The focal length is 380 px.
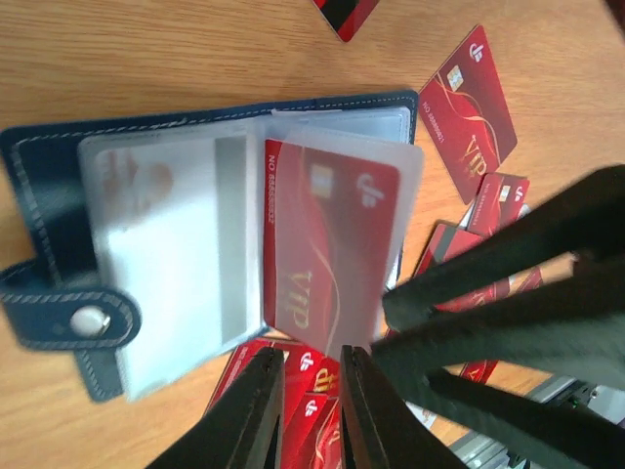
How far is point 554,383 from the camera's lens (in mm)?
473

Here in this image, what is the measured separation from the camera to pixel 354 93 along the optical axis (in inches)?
6.37

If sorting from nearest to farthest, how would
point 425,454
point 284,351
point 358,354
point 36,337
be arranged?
point 425,454 → point 358,354 → point 36,337 → point 284,351

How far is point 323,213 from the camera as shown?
0.131 meters

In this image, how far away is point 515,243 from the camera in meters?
0.108

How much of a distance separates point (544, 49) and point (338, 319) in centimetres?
20.2

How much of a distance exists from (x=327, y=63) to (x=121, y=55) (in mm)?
74

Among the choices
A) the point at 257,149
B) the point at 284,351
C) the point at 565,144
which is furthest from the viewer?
the point at 565,144

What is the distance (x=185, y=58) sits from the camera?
0.401 ft

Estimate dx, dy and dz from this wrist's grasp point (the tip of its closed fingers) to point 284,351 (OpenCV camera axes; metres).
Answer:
(-0.013, 0.027, 0.098)

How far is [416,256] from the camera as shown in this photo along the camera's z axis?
226mm

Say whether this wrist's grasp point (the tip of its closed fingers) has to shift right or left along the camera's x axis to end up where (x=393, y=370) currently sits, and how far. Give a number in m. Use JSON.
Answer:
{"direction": "right", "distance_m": 0.022}

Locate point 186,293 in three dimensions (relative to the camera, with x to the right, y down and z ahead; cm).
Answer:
(-4.4, 2.2, 13.5)

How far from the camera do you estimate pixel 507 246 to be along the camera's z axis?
0.357 feet

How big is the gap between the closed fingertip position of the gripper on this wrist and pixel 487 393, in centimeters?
4.6

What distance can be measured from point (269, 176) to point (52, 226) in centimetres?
7.1

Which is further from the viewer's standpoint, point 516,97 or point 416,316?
point 516,97

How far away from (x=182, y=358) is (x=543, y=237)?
12.9 cm

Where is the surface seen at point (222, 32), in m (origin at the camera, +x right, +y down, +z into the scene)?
(-0.029, -0.066, 0.125)

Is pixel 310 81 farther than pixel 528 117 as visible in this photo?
No

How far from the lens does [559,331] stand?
7.4 centimetres

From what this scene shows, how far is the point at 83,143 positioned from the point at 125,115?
0.026 m

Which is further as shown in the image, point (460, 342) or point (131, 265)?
point (131, 265)

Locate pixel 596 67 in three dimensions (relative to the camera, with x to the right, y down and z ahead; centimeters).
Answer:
(19.4, -11.1, 25.6)

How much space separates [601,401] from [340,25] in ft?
2.069

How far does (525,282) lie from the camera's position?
0.967 feet

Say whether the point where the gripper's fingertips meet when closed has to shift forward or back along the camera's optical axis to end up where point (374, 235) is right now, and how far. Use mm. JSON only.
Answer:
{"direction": "forward", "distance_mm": 25}
